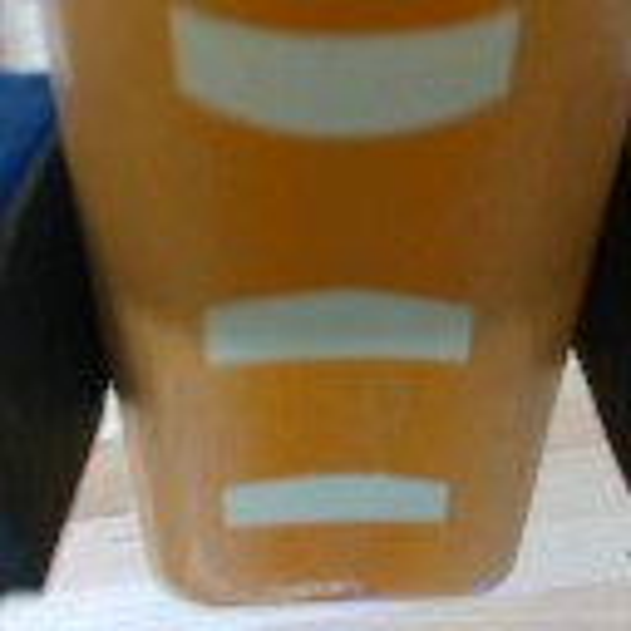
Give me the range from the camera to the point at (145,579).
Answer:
Estimated at 32.3 cm.
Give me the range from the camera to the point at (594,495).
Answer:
Estimated at 30.4 cm.
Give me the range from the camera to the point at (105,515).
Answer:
Estimated at 30.4 cm.
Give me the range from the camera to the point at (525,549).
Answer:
Estimated at 31.9 cm.
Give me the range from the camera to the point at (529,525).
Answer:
Estimated at 31.2 cm.
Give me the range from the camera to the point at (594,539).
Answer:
Estimated at 31.7 cm.
